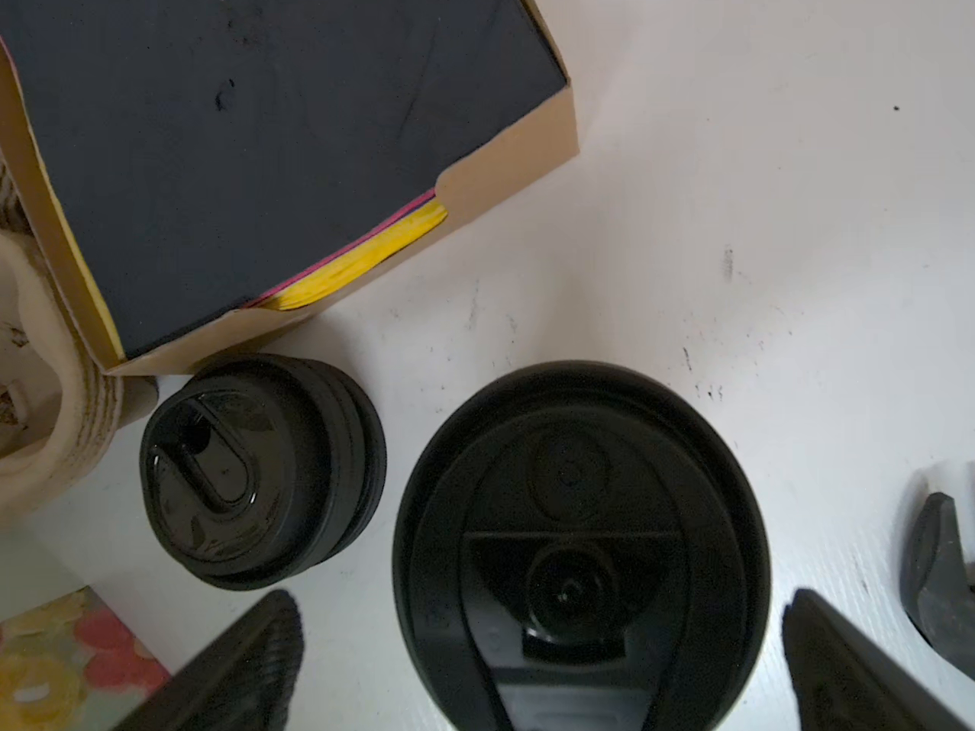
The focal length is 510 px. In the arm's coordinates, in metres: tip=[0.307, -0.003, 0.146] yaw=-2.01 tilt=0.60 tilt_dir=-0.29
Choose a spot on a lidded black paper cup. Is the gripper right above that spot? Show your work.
Lidded black paper cup: at (580, 563)
Spot straight below the gripper: (543, 601)
Offset right in the picture ≈ 0.008 m
Offset up in the picture ≈ 0.007 m
Picture right, in the arm's axes = (cos(yaw), sin(yaw)) = (cos(-2.01), sin(-2.01)) = (-0.425, -0.905)
Picture up, in the arm's axes = (-sin(yaw), cos(yaw)) = (0.905, -0.425)
Move = offset right × picture right + offset up × picture up = 0.008 × (-0.425, -0.905) + 0.007 × (0.905, -0.425) = (0.003, -0.010) m
Goal = tip + move = (0.307, -0.003) + (0.003, -0.010) = (0.310, -0.013) m
Distance to move = √(0.003² + (-0.010)²) = 0.010 m
Lined up (within 0.02 m)? 0.010 < 0.02, so yes
